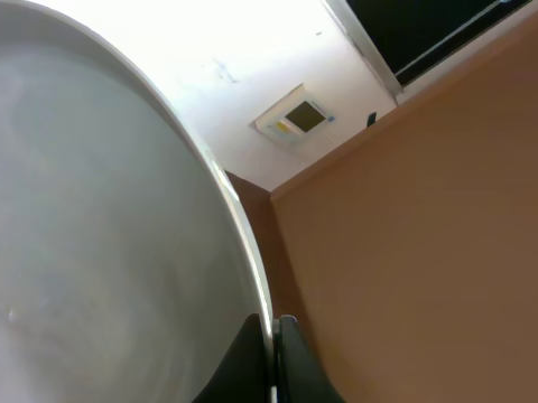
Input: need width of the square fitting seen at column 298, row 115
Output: 121 millimetres
